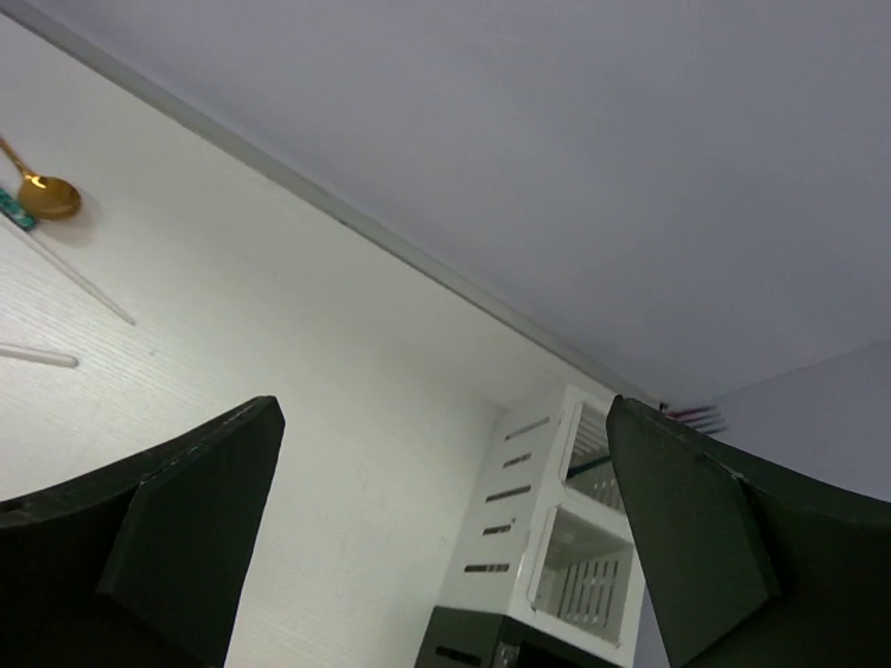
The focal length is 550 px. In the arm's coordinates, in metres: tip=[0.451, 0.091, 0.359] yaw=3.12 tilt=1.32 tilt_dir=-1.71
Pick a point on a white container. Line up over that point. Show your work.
White container: pixel (589, 594)
Where the gripper would land: (264, 528)
Error right in the image ≈ 0.252 m
Error up in the image ≈ -0.049 m
Image right, in the arm's axes = (cos(yaw), sin(yaw)) = (cos(3.12), sin(3.12)) = (-1.000, 0.022)
Image up, in the arm's axes = (-sin(yaw), cos(yaw)) = (-0.022, -1.000)
Move = error right * image right + error up * image up = 0.252 * (-1.000, 0.022) + (-0.049) * (-0.022, -1.000) = (-0.251, 0.055) m
New position = tip + move = (0.451, 0.091) + (-0.251, 0.055) = (0.200, 0.146) m
Distance to move = sqrt((-0.251)^2 + 0.055^2) = 0.257 m
Lined up to begin with (within 0.02 m)? 0.257 >= 0.02, so no
